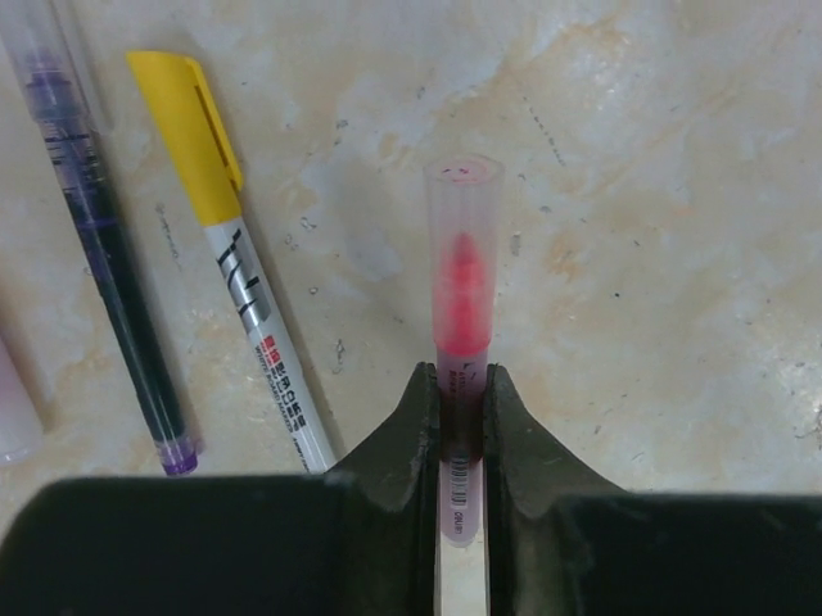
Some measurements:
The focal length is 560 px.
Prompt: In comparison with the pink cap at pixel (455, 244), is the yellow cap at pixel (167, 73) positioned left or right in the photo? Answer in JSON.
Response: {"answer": "left"}

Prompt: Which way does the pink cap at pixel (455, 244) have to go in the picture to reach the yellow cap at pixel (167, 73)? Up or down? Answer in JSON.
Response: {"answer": "up"}

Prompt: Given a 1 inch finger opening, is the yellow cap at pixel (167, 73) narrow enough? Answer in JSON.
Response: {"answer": true}

